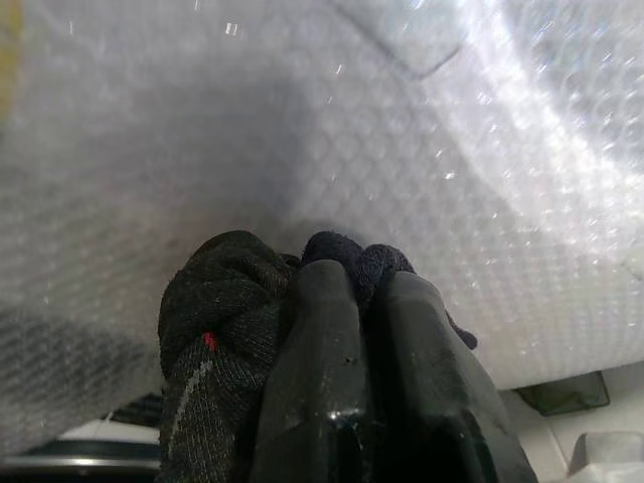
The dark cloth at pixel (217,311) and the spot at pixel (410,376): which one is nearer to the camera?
the spot at pixel (410,376)
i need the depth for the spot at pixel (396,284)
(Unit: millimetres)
88 millimetres
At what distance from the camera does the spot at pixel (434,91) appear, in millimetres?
111 millimetres
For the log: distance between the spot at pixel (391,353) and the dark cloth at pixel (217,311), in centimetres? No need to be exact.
4 centimetres
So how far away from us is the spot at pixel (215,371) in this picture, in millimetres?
84 millimetres
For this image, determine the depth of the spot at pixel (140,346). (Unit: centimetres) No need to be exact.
19 centimetres
